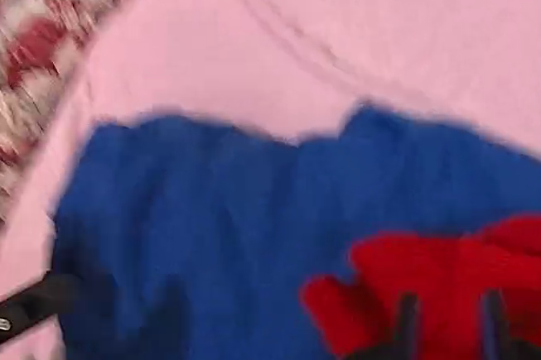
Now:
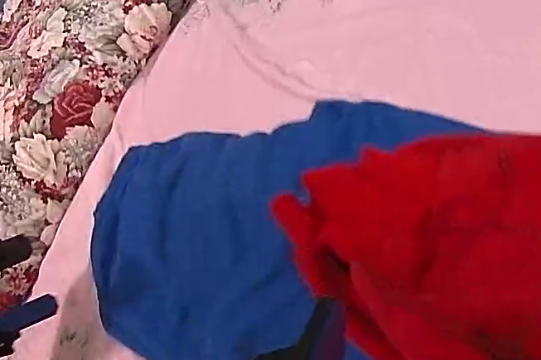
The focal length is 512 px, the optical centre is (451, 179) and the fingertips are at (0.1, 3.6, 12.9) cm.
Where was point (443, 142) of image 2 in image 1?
out of view
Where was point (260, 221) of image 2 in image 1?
[278, 284]
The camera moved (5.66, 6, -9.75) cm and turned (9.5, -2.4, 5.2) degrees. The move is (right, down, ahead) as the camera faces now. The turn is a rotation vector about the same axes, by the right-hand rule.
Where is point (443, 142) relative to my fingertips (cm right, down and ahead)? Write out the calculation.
In image 1: out of view, so can't triangulate
Depth ≈ 25.2 cm
Right of the camera = (x − centre x) × depth ÷ focal length = (443 − 451) × 25.2 ÷ 512 = -0.4 cm
Down from the camera = (y − centre y) × depth ÷ focal length = (142 − 179) × 25.2 ÷ 512 = -1.8 cm
From the fingertips = (right, down, depth) − fingertips = (-0.4, -1.8, 25.2) − (0.1, 3.6, 12.9) = (-0.5, -5.4, 12.3) cm
Between the fingers? no
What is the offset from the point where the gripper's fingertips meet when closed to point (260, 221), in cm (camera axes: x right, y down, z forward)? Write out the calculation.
In image 1: (278, 284)
Lens distortion: noticeable, but triangulation still works here
With the camera's turn undone = (278, 284) rotated by (-9.5, 2.4, -5.2) degrees = (308, 390)
Parallax in y = 390 − 221 = 169 px
Pixels from centre = 390 − 179 = 211 px
Depth = (focal length × move down − pixels from centre × move ahead) ÷ parallax = (512 × 6 − 211 × (-9.75)) ÷ 169 = (3072 − (-2057.25)) ÷ 169 = 5129.25 ÷ 169 = 30.4 cm
Right of the camera ≈ -12.0 cm
Down from the camera ≈ 2.6 cm
From the fingertips = (right, down, depth) − fingertips = (-12.0, 2.6, 30.4) − (0.1, 3.6, 12.9) = (-12.1, -1.0, 17.5) cm
Between the fingers? no
